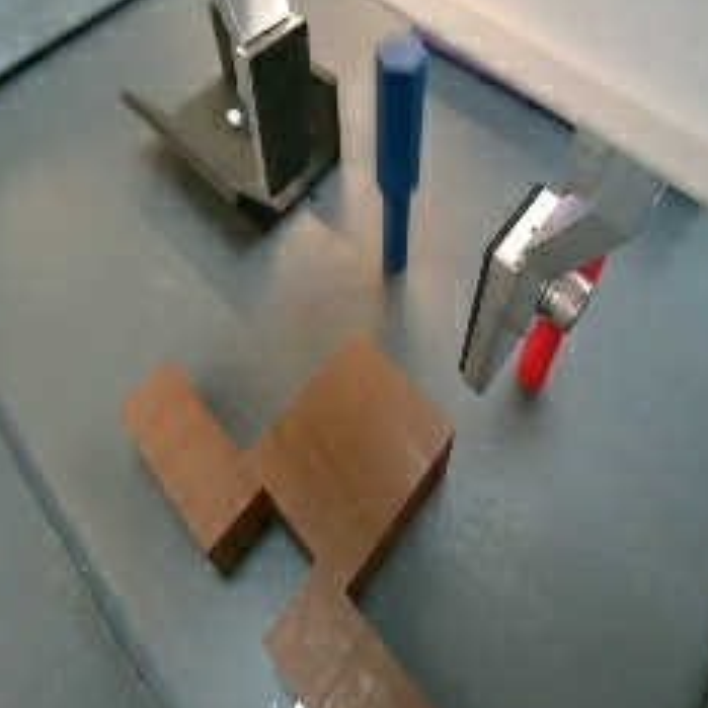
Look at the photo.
From the viewpoint of this photo, the surface at (384, 542) is 19.7 cm away.
Looking through the camera, the surface at (548, 490) is about 22.3 cm away.
Straight-line distance, the surface at (77, 77) to the surface at (548, 490): 42.1 cm.
The surface at (426, 168) lies at roughly 32.0 cm from the camera.
A straight line from the surface at (384, 542) to the surface at (138, 618) would be 11.2 cm long.
From the camera's viewpoint, the farther of the surface at (205, 10) and the surface at (138, 618) is the surface at (205, 10).
The estimated distance from the surface at (86, 621) to the surface at (205, 10) is 38.8 cm.
